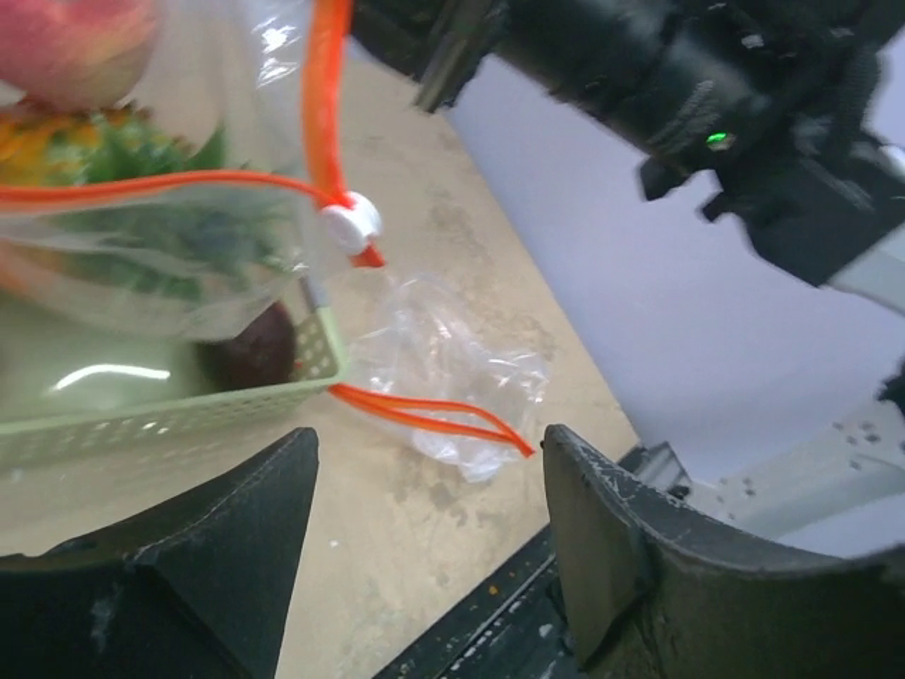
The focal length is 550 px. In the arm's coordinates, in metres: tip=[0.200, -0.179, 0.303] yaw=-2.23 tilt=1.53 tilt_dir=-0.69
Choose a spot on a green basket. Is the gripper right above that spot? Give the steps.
Green basket: pixel (45, 439)
Going straight down, the gripper lands at: (137, 630)
Error right in the picture ~ -0.085 m
Error up in the picture ~ 0.076 m
Picture right, in the arm's axes = (cos(yaw), sin(yaw)) = (cos(-2.23), sin(-2.23)) = (-0.612, -0.790)
Picture up, in the arm's axes = (-sin(yaw), cos(yaw)) = (0.790, -0.612)
Move = error right * picture right + error up * picture up = -0.085 * (-0.612, -0.790) + 0.076 * (0.790, -0.612) = (0.112, 0.021) m
Goal = tip + move = (0.200, -0.179) + (0.112, 0.021) = (0.312, -0.158) m
Length of the move = sqrt(0.112**2 + 0.021**2) = 0.114 m
Lined up (within 0.02 m)? 0.114 >= 0.02, so no
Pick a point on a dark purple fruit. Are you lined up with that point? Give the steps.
Dark purple fruit: pixel (256, 360)
Going straight down, the gripper lands at: (137, 630)
Error right in the picture ~ 0.006 m
Error up in the picture ~ 0.160 m
Picture right, in the arm's axes = (cos(yaw), sin(yaw)) = (cos(-2.23), sin(-2.23)) = (-0.612, -0.790)
Picture up, in the arm's axes = (-sin(yaw), cos(yaw)) = (0.790, -0.612)
Move = error right * picture right + error up * picture up = 0.006 * (-0.612, -0.790) + 0.160 * (0.790, -0.612) = (0.123, -0.103) m
Goal = tip + move = (0.200, -0.179) + (0.123, -0.103) = (0.323, -0.282) m
Length of the move = sqrt(0.123**2 + (-0.103)**2) = 0.160 m
Lined up (within 0.02 m)? 0.160 >= 0.02, so no
